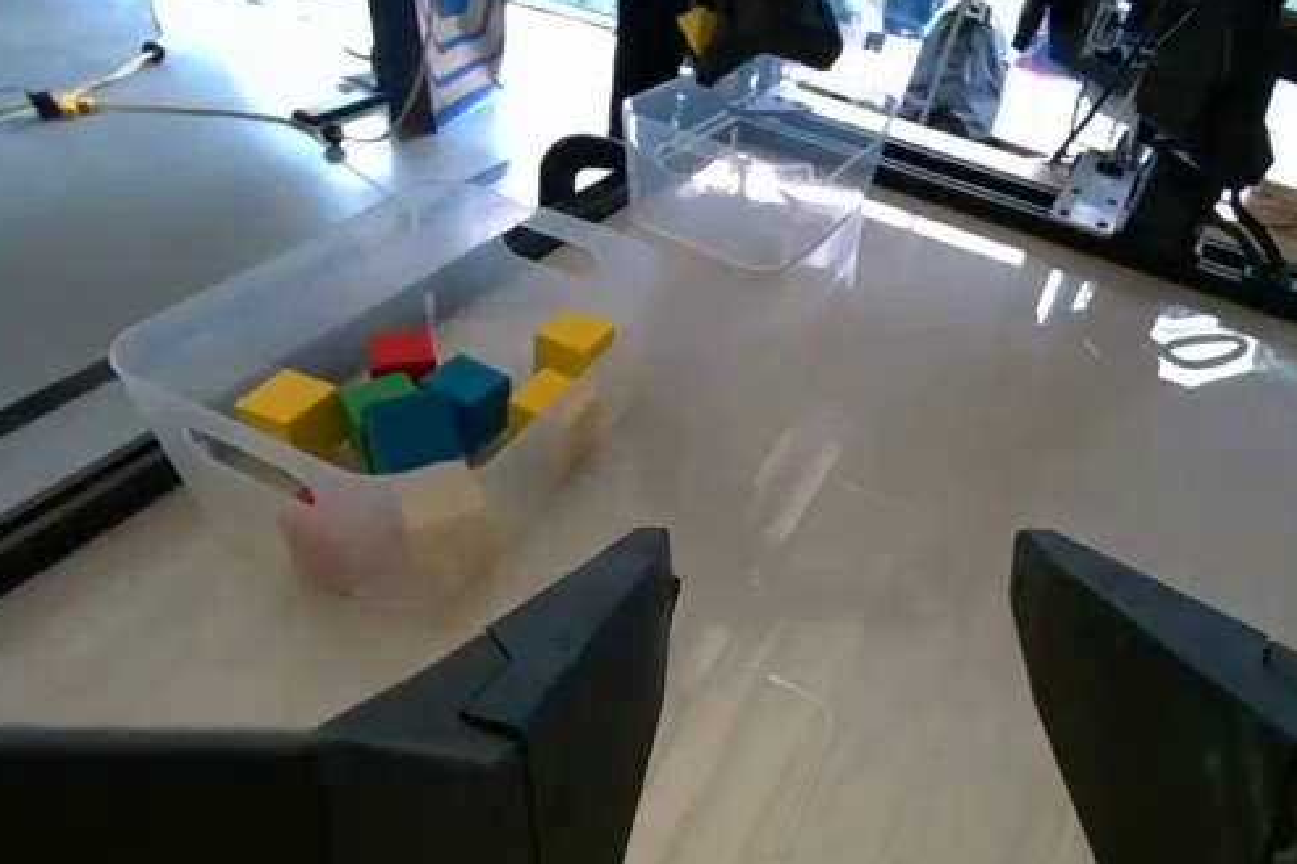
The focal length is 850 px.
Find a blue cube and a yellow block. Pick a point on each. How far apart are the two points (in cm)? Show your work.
Blue cube: pixel (413, 439), depth ≈ 34.5 cm
Yellow block: pixel (542, 389), depth ≈ 39.0 cm
Difference across the image ≈ 4.7 cm
Depth difference = 39.0 - 34.5 = 4.5 cm
Straight-line distance = √(difference across the image² + depth difference²) = √(4.7² + 4.5²) = 6.5 cm
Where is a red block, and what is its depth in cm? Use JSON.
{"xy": [397, 350], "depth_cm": 39.4}
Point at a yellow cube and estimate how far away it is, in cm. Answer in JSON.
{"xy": [571, 340], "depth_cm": 42.2}
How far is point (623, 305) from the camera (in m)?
0.454
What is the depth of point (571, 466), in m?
0.398
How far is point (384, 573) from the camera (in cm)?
31.6
